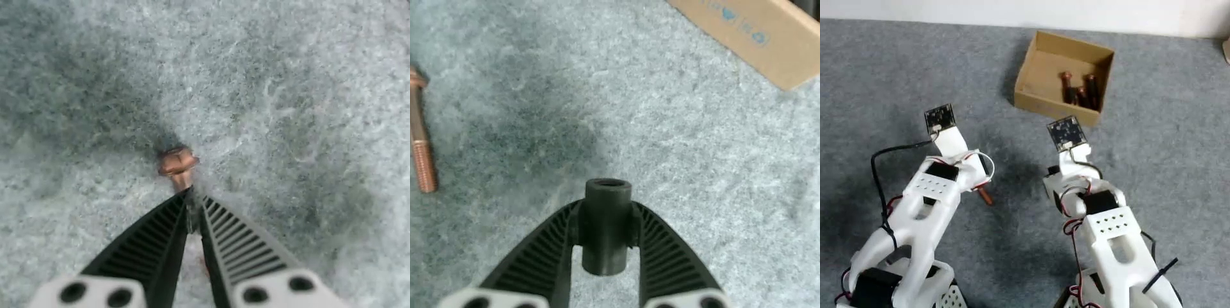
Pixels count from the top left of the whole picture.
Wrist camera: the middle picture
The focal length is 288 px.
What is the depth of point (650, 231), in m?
0.106
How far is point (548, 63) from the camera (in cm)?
18.6
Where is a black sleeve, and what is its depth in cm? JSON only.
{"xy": [607, 233], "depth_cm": 11.2}
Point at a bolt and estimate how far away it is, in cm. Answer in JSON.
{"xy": [421, 137], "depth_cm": 16.9}
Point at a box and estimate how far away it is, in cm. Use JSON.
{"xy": [756, 33], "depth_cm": 16.7}
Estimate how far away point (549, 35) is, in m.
0.189
